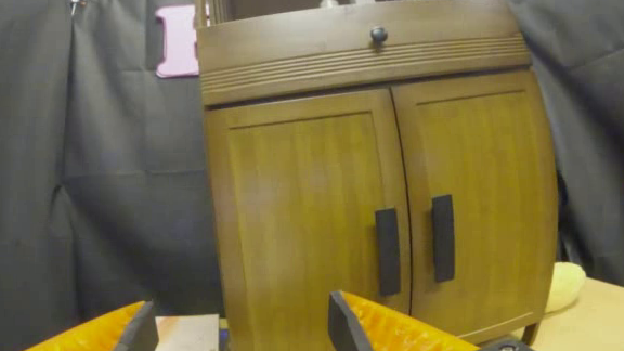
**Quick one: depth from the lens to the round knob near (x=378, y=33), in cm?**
Somewhere near 54.5 centimetres.

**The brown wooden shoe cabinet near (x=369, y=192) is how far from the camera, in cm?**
The brown wooden shoe cabinet near (x=369, y=192) sits about 57.2 centimetres away.

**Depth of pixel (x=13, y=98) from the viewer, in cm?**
84.3 centimetres.

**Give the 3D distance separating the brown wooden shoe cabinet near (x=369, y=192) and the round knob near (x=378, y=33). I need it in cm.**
Estimated: 30.5 centimetres.

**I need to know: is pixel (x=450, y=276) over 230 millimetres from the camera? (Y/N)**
Y

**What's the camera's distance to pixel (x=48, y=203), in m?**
Looks like 0.947 metres.

